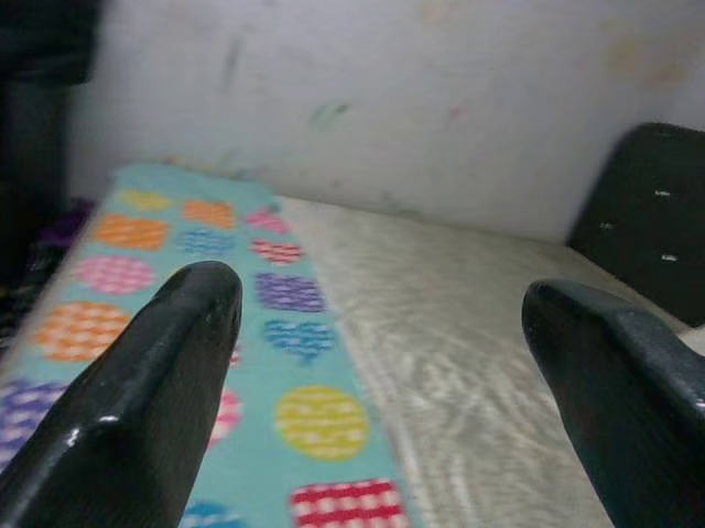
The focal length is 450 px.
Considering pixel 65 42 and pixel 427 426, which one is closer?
pixel 427 426

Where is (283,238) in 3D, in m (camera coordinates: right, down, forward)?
(-0.186, -0.060, 1.126)

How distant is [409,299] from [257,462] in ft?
1.882

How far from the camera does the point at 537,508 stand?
0.591 meters

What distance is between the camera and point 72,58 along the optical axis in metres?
0.895

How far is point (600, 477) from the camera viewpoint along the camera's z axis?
7.4 cm

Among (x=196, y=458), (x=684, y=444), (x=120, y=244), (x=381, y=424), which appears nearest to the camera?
(x=684, y=444)

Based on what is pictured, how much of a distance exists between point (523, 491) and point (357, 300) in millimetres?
474

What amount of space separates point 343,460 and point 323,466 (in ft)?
0.097

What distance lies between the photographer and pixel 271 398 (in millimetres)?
634

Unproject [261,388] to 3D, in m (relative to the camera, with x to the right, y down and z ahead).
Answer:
(-0.139, 0.183, 0.646)

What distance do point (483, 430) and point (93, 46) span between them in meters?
1.115

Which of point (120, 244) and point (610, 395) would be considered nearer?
point (610, 395)

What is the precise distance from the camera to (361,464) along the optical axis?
0.574 meters

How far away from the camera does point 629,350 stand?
0.068 metres

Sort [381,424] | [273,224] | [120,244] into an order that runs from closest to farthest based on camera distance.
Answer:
[381,424], [120,244], [273,224]

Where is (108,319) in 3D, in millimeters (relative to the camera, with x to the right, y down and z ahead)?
(-379, 88, 679)

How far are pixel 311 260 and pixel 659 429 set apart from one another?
3.336ft

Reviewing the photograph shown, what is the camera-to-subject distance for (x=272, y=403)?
2.060ft

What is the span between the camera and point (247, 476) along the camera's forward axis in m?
0.515

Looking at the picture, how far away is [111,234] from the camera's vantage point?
2.923ft

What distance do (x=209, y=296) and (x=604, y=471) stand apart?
0.073 meters
